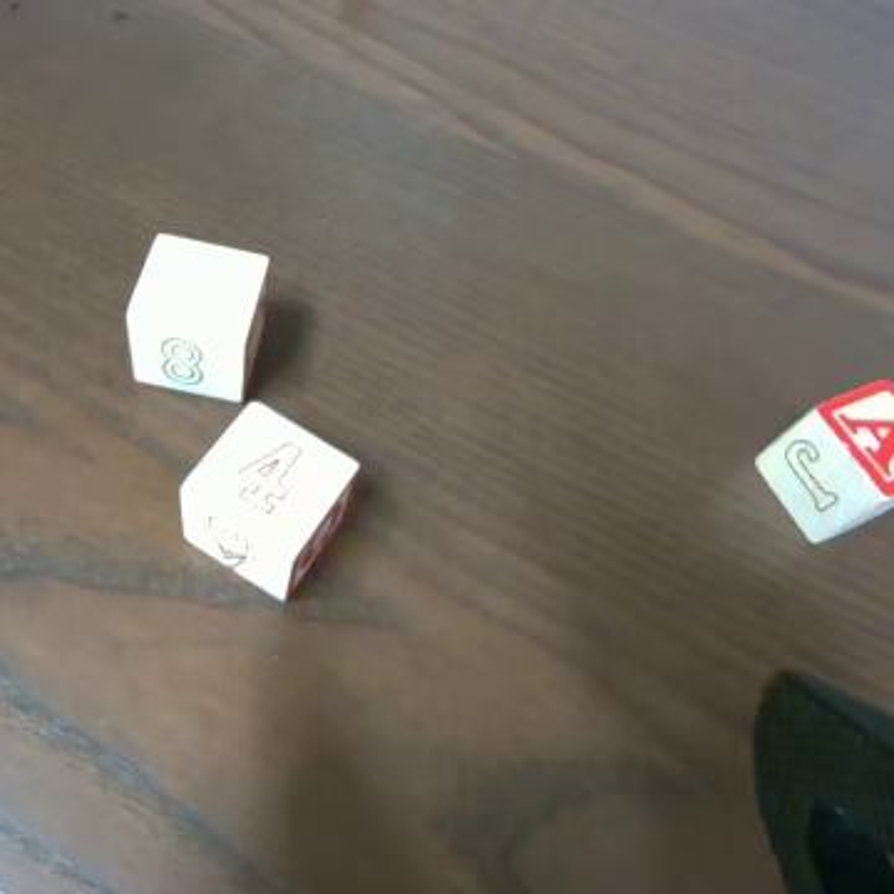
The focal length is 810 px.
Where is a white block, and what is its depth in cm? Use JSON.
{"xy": [194, 319], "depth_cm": 19.6}
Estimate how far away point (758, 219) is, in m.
0.293
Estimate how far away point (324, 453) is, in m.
0.182
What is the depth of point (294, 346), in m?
0.235
